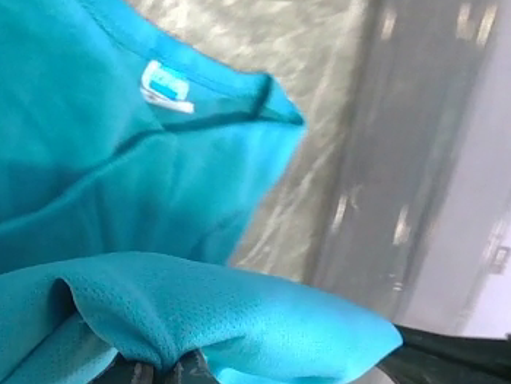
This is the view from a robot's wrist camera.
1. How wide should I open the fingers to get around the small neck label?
Roughly 17 millimeters.
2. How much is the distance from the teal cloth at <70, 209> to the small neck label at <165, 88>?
Roughly 73 millimeters.
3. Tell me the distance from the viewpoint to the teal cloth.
Roughly 233 millimeters.
